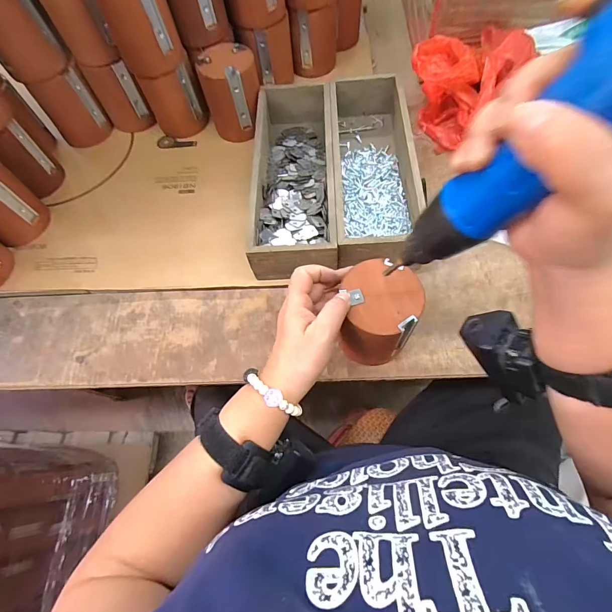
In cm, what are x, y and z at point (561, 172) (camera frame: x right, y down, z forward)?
(9.0, -4.7, 12.4)

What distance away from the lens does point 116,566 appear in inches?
9.25

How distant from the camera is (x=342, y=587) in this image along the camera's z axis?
161mm

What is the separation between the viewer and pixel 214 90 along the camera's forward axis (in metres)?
0.48

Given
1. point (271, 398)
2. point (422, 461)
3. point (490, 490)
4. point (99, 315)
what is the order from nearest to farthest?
point (490, 490), point (422, 461), point (271, 398), point (99, 315)

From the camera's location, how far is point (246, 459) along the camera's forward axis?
0.906 feet

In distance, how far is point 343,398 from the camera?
1054 millimetres

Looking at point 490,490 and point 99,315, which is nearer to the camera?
point 490,490

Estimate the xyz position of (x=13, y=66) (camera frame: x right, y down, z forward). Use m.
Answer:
(-0.366, -0.300, 0.442)

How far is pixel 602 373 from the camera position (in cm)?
18.4

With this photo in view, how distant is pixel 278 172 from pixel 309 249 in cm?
16.1

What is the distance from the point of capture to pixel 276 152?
20.27 inches

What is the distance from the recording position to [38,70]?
0.46 metres

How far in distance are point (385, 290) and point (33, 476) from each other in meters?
0.72

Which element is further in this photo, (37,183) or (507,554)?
(37,183)

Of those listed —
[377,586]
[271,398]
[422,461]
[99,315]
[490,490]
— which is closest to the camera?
[377,586]

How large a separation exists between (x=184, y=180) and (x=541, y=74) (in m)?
0.48

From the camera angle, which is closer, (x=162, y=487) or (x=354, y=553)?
(x=354, y=553)

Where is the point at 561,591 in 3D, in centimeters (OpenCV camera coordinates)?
(10.1, 11.3, 14.0)

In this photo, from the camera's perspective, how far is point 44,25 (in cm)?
44.2

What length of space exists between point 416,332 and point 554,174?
301mm

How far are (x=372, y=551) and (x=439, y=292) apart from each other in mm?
323

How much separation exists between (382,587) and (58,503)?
2.538 ft
